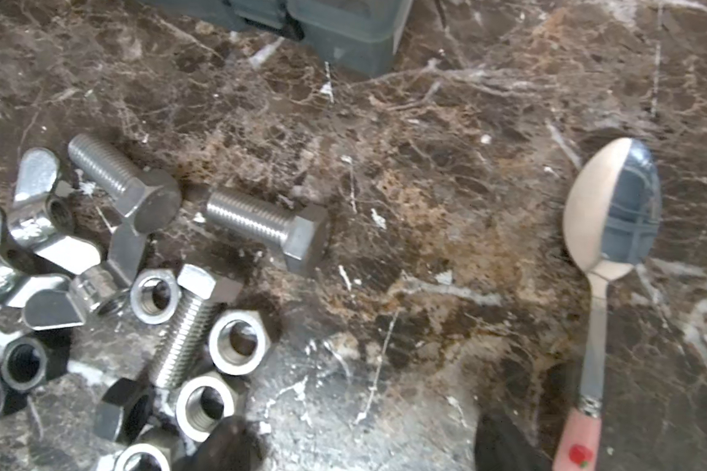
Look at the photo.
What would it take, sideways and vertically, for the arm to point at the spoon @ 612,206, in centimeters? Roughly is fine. right: 9, up: 2
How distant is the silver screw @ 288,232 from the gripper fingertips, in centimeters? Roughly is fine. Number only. 8
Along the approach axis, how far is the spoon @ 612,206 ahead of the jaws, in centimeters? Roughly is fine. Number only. 7
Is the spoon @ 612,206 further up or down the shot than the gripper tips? up
